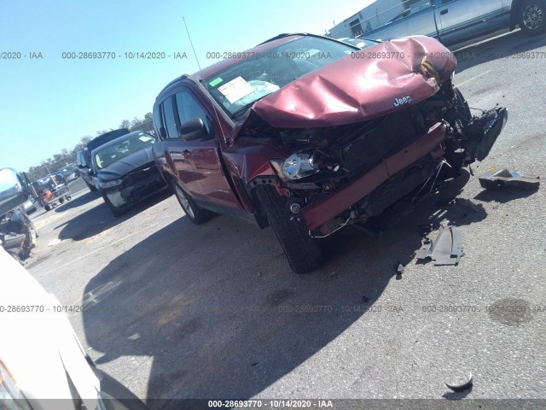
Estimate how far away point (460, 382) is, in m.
2.203
